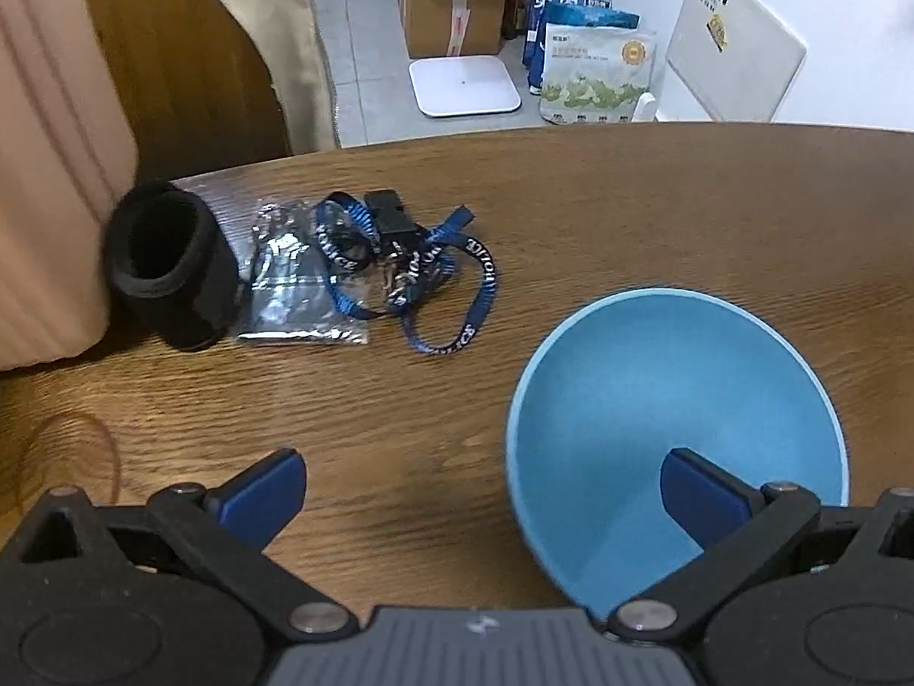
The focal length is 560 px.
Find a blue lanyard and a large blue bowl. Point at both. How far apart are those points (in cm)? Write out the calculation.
Blue lanyard: pixel (418, 264), depth: about 30.4 cm
Large blue bowl: pixel (644, 376), depth: about 26.2 cm
Gap in the image plane: about 12.6 cm
Depth gap = 30.4 - 26.2 = 4.2 cm
Distance = sqrt(gap in the image plane^2 + depth gap^2) = sqrt(12.6^2 + 4.2^2) = 13.3 cm
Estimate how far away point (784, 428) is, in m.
0.238
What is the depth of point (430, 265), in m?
0.309
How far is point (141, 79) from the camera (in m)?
0.385
